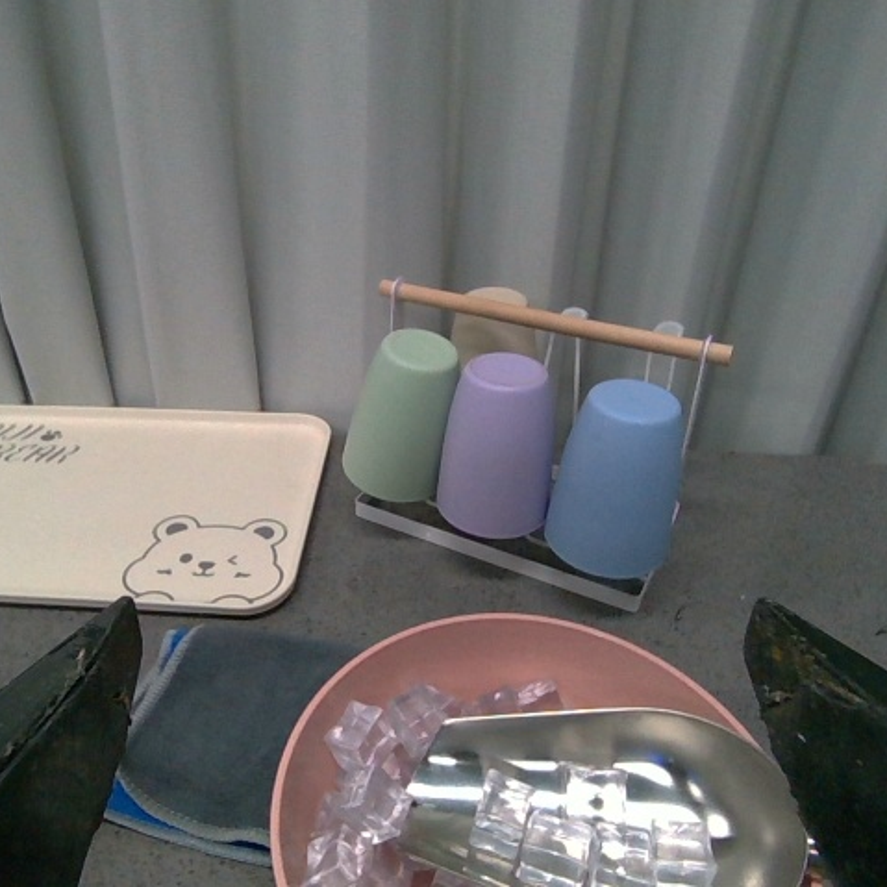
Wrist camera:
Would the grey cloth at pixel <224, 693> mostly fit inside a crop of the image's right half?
no

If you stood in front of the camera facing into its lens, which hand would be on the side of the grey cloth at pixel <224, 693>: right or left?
right

